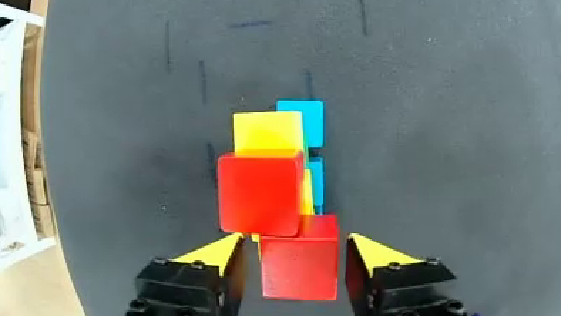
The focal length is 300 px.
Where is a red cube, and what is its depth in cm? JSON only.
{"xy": [259, 188], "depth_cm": 10.6}
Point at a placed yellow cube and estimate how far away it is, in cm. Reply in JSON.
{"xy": [269, 131], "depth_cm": 13.7}
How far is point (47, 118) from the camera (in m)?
0.248
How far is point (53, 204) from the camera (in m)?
0.250
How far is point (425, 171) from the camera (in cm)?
21.6
